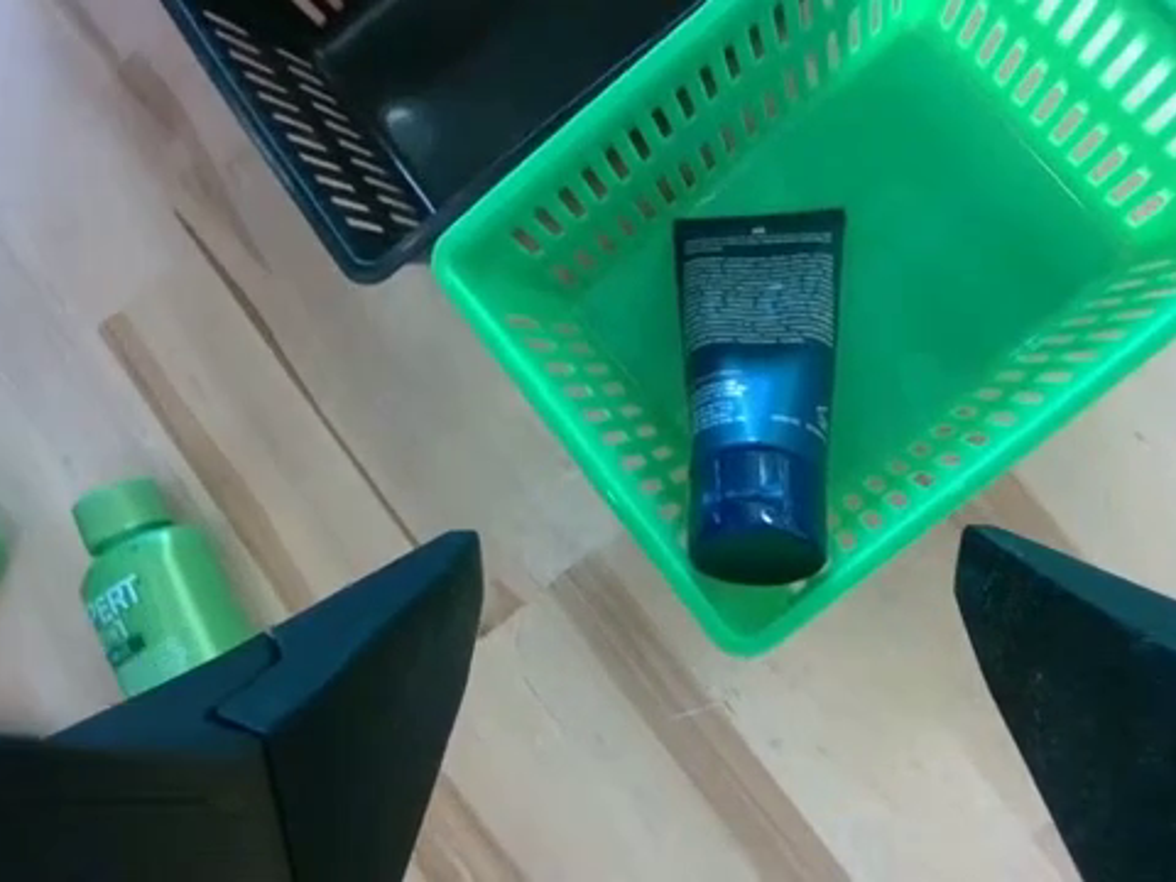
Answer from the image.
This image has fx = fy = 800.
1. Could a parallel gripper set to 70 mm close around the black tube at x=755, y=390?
Yep
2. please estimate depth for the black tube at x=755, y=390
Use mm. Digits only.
172
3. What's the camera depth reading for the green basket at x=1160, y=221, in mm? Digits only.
187
